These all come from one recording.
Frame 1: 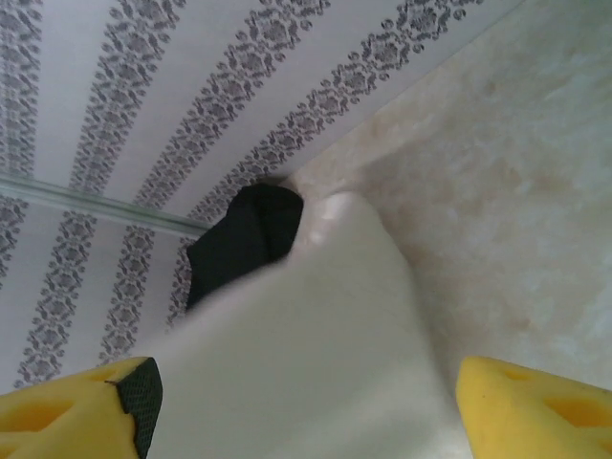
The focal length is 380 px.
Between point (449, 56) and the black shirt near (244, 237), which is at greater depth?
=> The black shirt near (244, 237) sits farther back.
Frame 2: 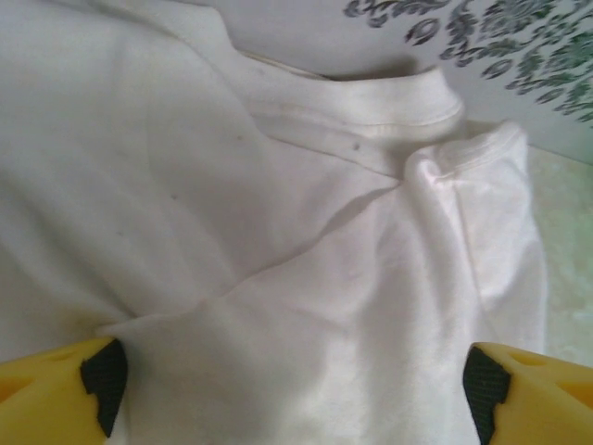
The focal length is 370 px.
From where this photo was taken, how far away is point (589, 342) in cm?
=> Somewhere near 24.3 cm.
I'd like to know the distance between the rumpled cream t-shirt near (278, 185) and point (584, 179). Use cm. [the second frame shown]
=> Just about 31.8 cm.
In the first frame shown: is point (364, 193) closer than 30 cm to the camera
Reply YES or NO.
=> NO
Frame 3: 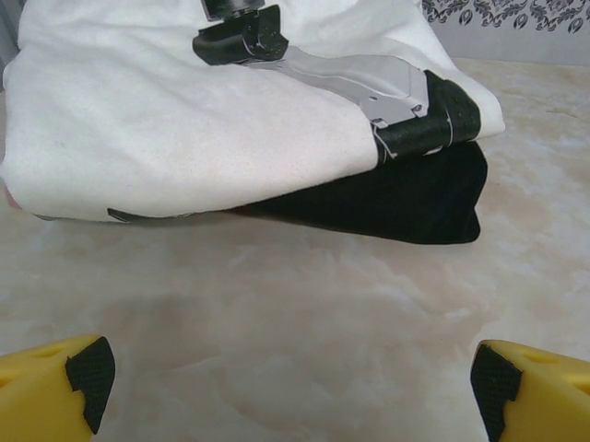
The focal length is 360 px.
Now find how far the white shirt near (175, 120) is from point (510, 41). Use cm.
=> My estimate is 41.4 cm.
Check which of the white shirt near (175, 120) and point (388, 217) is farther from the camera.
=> It would be point (388, 217).
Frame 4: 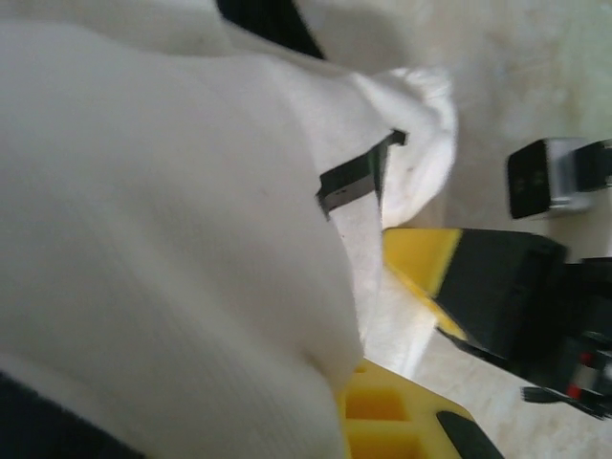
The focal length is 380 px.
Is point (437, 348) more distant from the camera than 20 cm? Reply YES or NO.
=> YES
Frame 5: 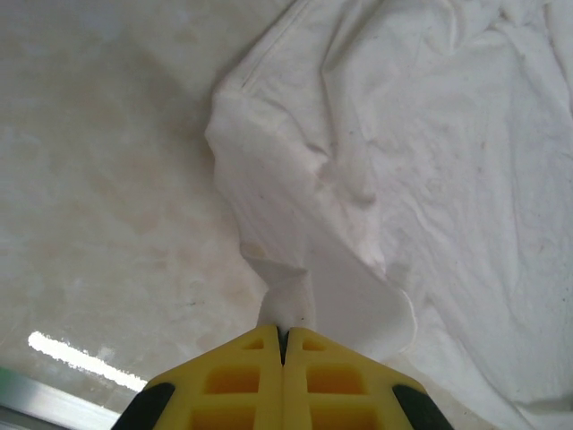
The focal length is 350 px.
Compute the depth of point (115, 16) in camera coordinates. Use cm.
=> Looks like 18.7 cm.
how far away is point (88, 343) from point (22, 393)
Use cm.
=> Around 3.7 cm, point to point.
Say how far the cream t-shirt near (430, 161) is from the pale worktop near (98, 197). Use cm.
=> I'd say 26.0 cm.
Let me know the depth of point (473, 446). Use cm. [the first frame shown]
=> The camera is 8.7 cm from point (473, 446).
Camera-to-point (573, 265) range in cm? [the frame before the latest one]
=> Roughly 17.4 cm from the viewpoint.
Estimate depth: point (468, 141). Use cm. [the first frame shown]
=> Approximately 42.8 cm.
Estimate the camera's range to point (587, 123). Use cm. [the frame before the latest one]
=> It's 33.2 cm away.
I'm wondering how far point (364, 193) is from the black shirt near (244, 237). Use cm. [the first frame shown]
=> Best guess: 25.9 cm.
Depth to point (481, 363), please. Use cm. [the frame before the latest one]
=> It's 30.9 cm away.
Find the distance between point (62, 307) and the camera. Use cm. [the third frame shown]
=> It's about 17.7 cm away.
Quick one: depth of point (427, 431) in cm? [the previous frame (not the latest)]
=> Somewhere near 5.8 cm.
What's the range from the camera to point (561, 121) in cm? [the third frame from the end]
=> Maybe 32.8 cm.
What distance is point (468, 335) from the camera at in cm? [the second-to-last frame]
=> About 17.2 cm from the camera.
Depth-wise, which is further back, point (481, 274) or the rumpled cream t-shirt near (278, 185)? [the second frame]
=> It's point (481, 274).
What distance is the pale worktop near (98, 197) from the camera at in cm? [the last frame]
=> Somewhere near 19.3 cm.
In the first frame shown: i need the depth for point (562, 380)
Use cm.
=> 7.5 cm.
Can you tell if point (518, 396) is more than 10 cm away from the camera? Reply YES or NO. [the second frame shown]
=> NO
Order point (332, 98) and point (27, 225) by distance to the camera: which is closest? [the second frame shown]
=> Pretty sure it's point (27, 225).
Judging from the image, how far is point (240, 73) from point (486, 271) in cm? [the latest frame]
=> Around 31.5 cm.
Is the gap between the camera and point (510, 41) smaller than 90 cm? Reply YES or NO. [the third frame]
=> YES
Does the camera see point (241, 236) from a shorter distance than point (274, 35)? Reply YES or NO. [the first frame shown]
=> NO
